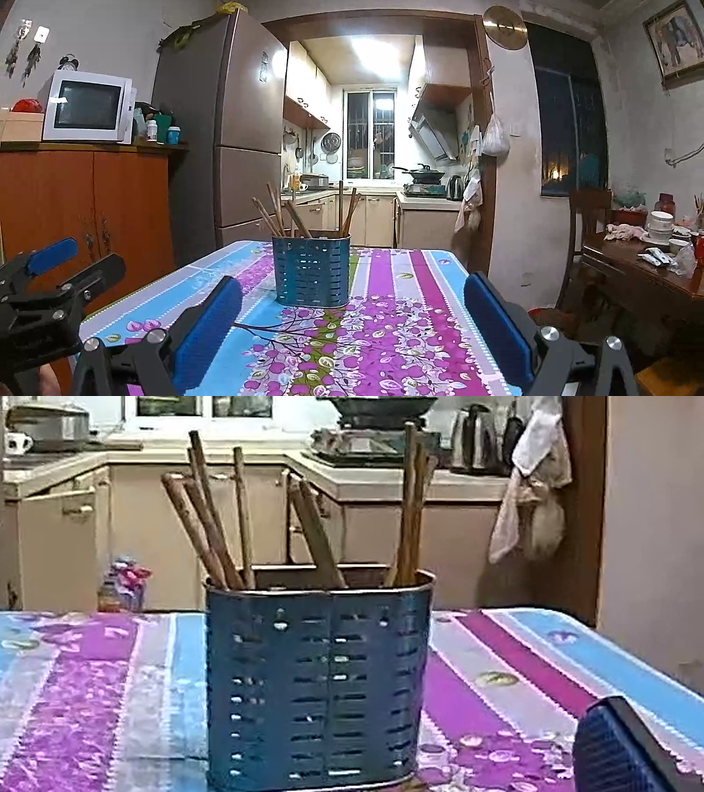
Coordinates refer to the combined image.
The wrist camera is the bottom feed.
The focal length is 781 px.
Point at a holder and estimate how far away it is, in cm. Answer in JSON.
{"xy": [320, 687], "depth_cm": 47.8}
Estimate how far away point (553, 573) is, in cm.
183.0
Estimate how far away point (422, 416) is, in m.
2.58
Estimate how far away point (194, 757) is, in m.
0.54
